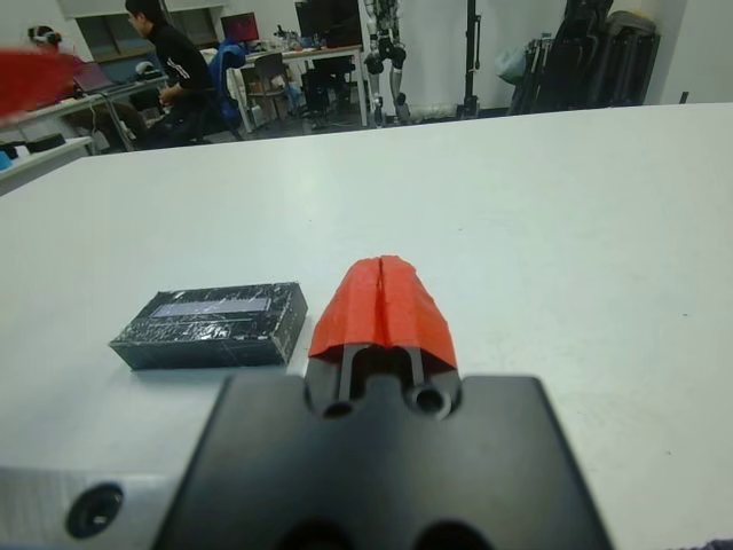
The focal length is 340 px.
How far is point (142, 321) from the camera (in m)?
0.234
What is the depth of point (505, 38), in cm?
272.6
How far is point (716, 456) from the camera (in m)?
0.150
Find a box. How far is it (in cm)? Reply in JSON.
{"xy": [196, 345], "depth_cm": 21.3}
